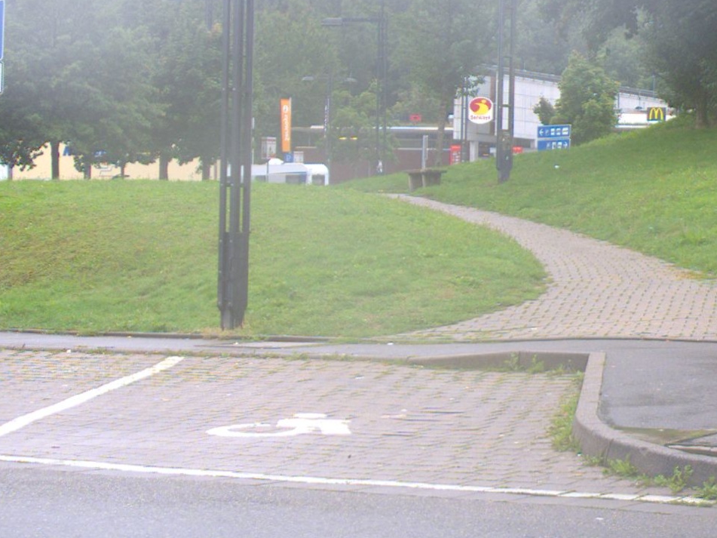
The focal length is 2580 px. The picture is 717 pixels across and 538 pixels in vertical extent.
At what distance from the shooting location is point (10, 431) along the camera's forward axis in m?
16.1

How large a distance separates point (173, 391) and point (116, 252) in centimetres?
984

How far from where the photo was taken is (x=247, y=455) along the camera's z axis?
14.6m

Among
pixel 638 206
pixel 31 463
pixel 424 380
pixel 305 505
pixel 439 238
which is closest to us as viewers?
pixel 305 505

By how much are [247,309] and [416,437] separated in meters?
8.03

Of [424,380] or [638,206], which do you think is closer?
[424,380]

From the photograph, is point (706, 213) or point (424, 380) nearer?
point (424, 380)

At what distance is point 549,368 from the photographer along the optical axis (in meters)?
19.0

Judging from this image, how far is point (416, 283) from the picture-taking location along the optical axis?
25.1 meters

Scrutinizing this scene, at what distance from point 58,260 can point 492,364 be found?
10000mm

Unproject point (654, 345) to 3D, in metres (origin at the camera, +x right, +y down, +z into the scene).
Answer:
(2.29, 0.59, 19.92)

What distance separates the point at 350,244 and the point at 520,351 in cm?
763

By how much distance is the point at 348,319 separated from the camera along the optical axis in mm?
23722

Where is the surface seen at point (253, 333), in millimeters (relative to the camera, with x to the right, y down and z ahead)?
(-929, 568, 23038)

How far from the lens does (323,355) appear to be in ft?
66.5

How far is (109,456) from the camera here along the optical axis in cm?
1453

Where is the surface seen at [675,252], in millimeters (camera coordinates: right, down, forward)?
(3732, -188, 30334)

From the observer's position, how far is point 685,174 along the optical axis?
39.8 metres

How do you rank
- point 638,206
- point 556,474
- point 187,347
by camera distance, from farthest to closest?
point 638,206 → point 187,347 → point 556,474

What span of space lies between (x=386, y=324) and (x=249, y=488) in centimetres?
1006

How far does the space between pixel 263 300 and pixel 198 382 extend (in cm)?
438

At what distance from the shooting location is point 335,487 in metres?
13.1

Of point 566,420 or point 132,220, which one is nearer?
point 566,420
